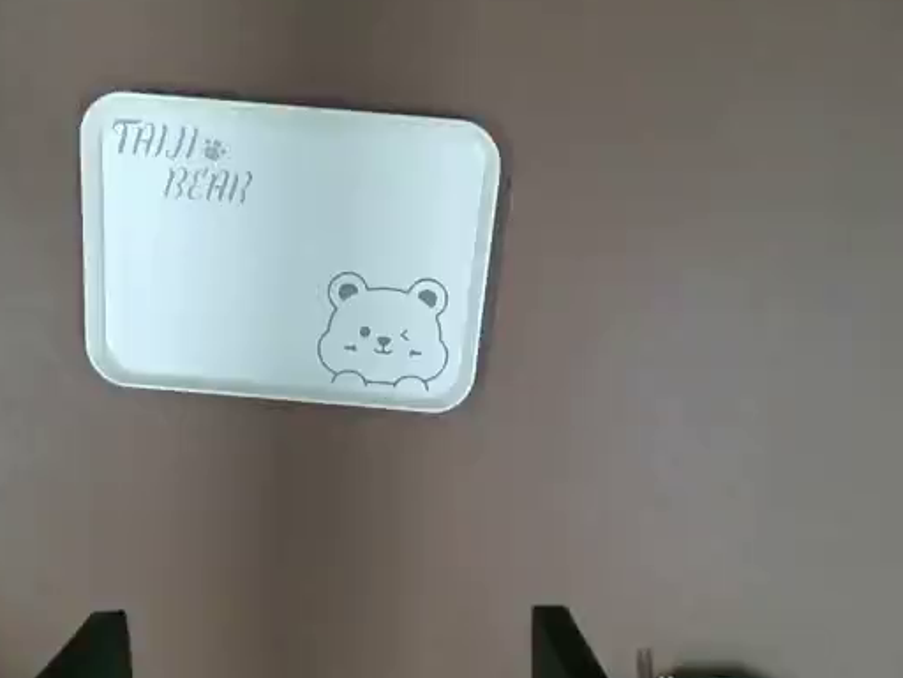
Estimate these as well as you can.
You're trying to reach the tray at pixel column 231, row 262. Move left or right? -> left
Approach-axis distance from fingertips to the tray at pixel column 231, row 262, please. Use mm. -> 387 millimetres
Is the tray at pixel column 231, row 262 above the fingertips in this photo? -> yes
